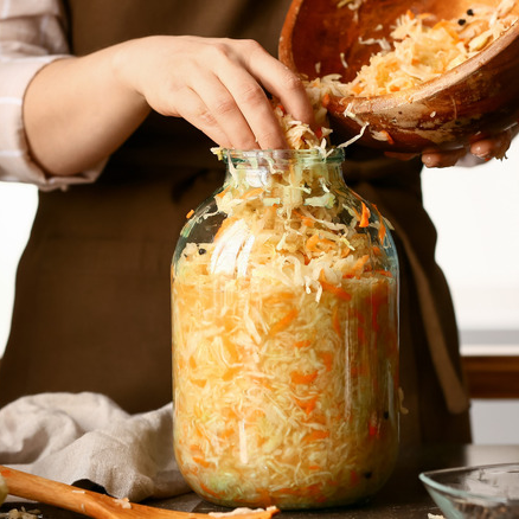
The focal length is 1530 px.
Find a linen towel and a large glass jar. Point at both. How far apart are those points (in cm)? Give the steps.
Linen towel: pixel (78, 442), depth ≈ 115.5 cm
Large glass jar: pixel (286, 338), depth ≈ 106.0 cm
Gap across the image ≈ 17.7 cm
Depth gap = 115.5 − 106.0 = 9.5 cm
Straight-line distance = √(gap across the image² + depth gap²) = √(17.7² + 9.5²) = 20.1 cm
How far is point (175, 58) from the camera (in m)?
1.15
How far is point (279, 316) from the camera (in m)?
1.06
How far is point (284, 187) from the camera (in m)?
1.09
